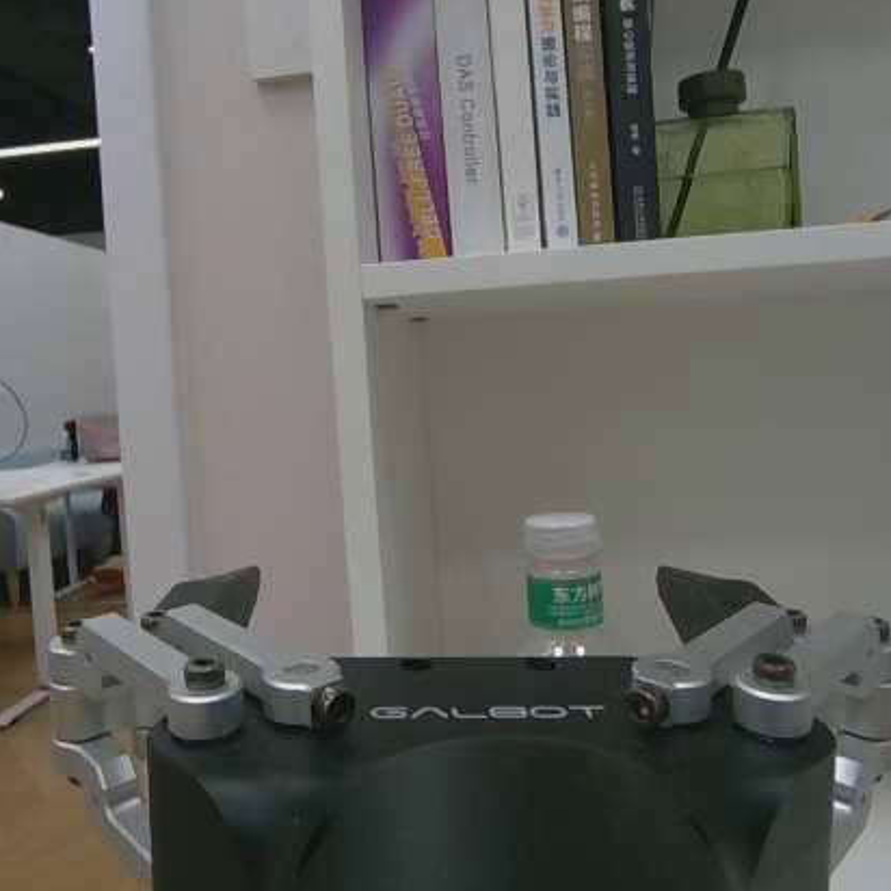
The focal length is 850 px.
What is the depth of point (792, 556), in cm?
64.3
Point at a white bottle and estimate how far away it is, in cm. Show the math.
Location: (563, 582)
Edge pixels: (527, 584), (603, 582)
Apparent size = sqrt((603 - 527)^2 + (584 - 582)^2) = 76 px
Real size: about 4.0 cm
Depth = focal length * real size / apparent size = 850 * 4.0 / 76 = 44.7 cm
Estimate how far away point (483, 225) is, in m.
0.488
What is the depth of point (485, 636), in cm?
67.7
